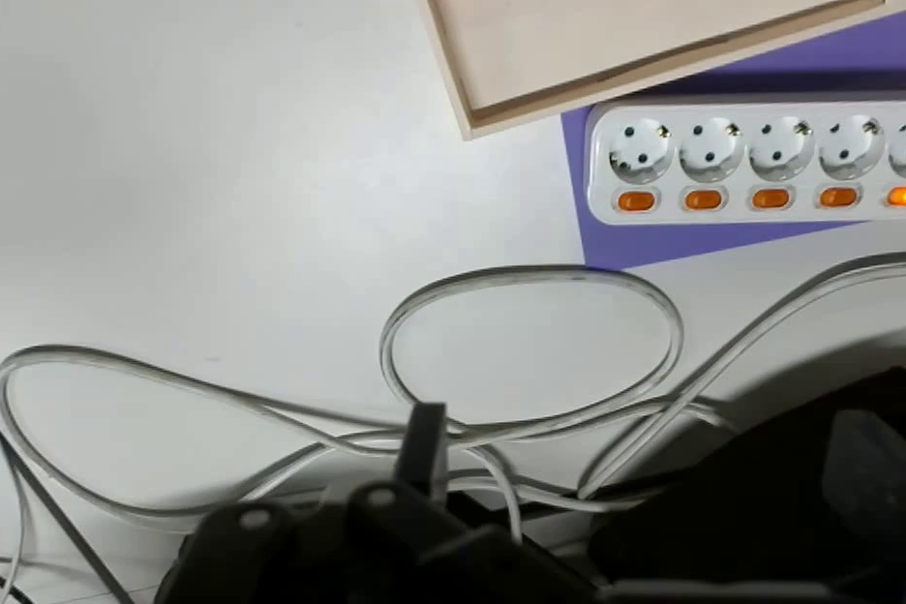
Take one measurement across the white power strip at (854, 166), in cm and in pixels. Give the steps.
Physical size ≈ 7.7 cm
Endpoints: (853, 94), (855, 220)
Size in the image = √((855 − 853)² + (220 − 94)²) = 126 px
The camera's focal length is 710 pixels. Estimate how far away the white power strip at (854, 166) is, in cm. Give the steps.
Distance from the camera = focal length × physical size / size in the image = 710 × 7.7 / 126 = 43.4 cm
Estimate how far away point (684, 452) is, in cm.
59.3
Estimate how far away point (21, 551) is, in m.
0.625
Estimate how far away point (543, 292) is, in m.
0.513
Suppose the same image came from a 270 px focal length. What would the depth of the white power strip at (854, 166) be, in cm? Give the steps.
Distance from the camera = focal length × physical size / size in the image = 270 × 7.7 / 126 = 16.5 cm
